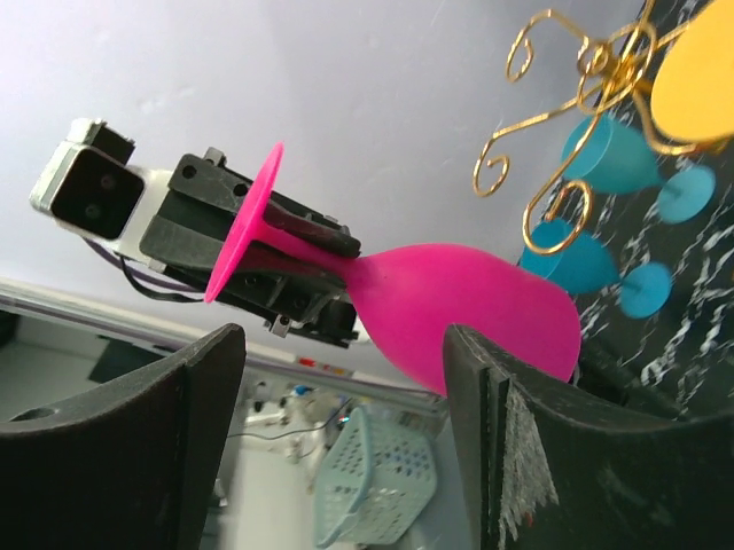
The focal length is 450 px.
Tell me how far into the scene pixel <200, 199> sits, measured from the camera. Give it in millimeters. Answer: About 235 millimeters
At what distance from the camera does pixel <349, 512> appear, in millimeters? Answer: About 876 millimeters
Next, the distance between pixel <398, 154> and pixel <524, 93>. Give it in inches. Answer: About 10.0 inches
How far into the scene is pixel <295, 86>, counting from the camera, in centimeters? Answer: About 74.9 centimeters
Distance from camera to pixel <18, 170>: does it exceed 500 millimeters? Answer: Yes
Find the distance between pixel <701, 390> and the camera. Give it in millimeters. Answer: About 480 millimeters
